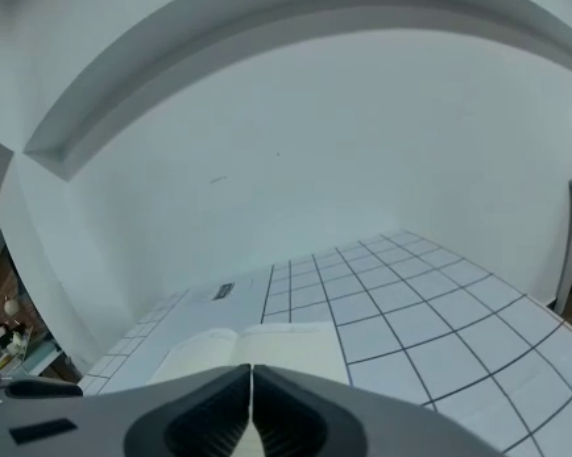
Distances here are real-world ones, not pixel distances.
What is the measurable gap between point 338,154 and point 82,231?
2.961 feet

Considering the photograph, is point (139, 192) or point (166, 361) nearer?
point (166, 361)

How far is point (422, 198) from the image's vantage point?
1.756 ft

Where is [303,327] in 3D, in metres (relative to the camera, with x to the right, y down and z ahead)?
(0.029, 0.142, 0.267)

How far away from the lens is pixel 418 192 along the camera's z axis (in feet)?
1.75

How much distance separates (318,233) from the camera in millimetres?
556

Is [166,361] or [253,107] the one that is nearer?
[166,361]

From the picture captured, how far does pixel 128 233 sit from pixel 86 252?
21.1 cm

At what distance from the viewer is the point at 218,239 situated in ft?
1.83

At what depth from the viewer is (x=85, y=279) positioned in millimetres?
473

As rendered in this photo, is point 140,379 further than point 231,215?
No

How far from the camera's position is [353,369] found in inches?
7.05

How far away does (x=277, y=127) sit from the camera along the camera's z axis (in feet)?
1.65

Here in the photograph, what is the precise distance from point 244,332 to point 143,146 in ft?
1.95

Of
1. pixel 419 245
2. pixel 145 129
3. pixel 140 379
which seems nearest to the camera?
pixel 140 379

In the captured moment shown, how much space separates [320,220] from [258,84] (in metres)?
0.39

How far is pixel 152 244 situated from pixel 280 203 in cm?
43.1

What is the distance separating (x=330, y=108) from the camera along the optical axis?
49.3cm

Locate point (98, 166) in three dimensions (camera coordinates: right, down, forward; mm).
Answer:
(-619, -244, 502)

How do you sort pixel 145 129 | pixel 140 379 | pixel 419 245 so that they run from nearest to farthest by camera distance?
pixel 140 379 < pixel 419 245 < pixel 145 129

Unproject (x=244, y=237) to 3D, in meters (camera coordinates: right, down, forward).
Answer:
(-0.117, 0.025, 0.557)

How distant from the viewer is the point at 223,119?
494 millimetres

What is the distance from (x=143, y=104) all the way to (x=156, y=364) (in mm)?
688
